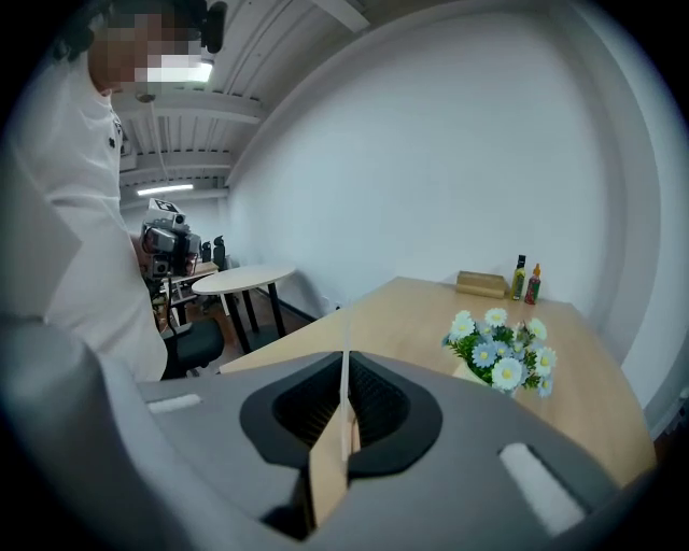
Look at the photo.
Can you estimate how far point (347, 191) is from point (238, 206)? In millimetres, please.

3096 mm

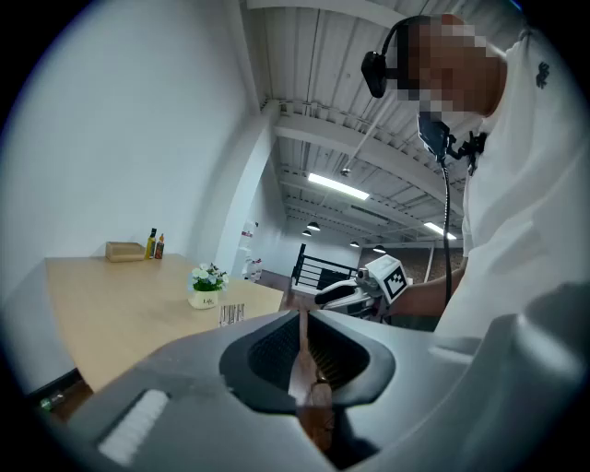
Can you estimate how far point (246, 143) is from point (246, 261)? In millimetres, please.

1756 mm

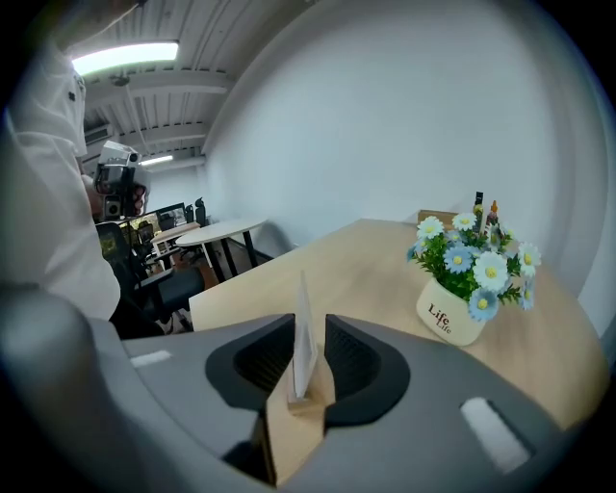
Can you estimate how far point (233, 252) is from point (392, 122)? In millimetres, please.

3289 mm

